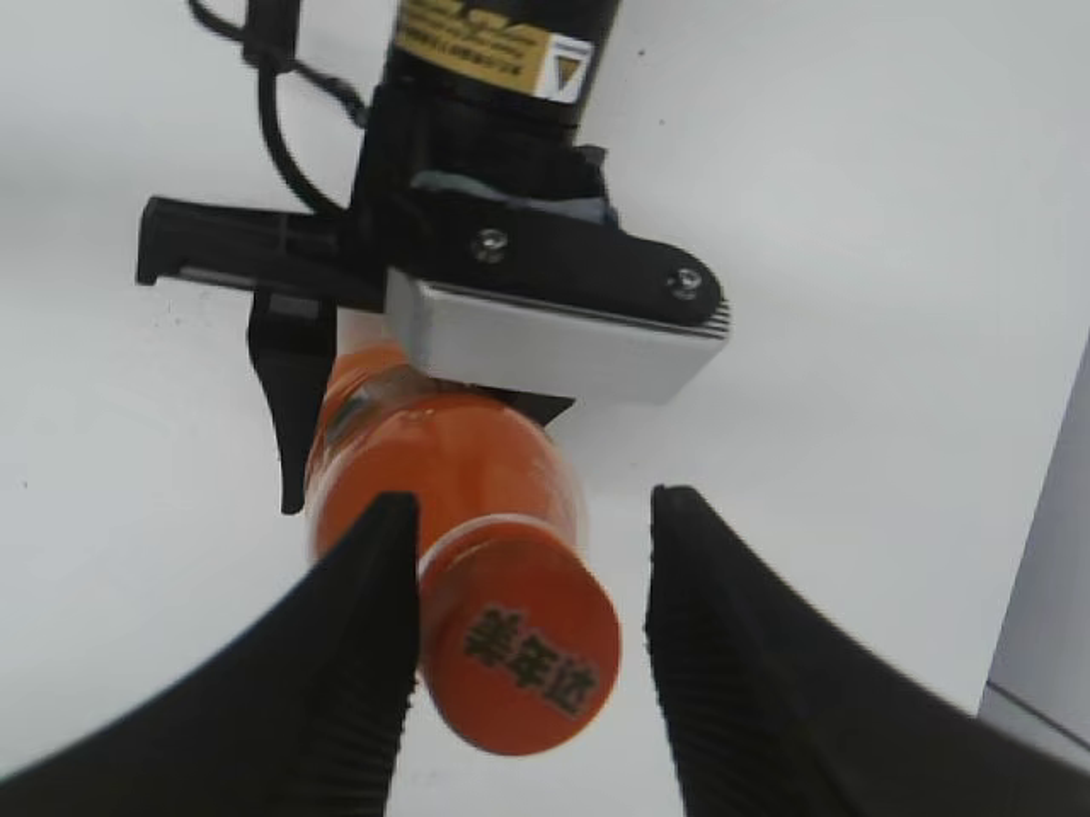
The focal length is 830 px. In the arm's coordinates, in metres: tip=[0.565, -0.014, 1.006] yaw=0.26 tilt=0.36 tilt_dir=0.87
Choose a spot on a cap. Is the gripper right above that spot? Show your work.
Cap: pixel (520, 661)
Going straight down, the gripper lands at: (538, 551)
Gap right in the image: about -0.004 m
Gap up in the image: about -0.014 m
Image right, in the arm's axes = (cos(yaw), sin(yaw)) = (cos(0.26), sin(0.26)) = (0.966, 0.257)
Image up, in the arm's axes = (-sin(yaw), cos(yaw)) = (-0.257, 0.966)
Move = gap right * image right + gap up * image up = -0.004 * (0.966, 0.257) + (-0.014) * (-0.257, 0.966) = (0.000, -0.015) m
Goal = tip + move = (0.565, -0.014) + (0.000, -0.015) = (0.565, -0.029) m
Distance to move = sqrt(0.000^2 + (-0.015)^2) = 0.015 m
Lined up (within 0.02 m)? 0.015 < 0.02, so yes
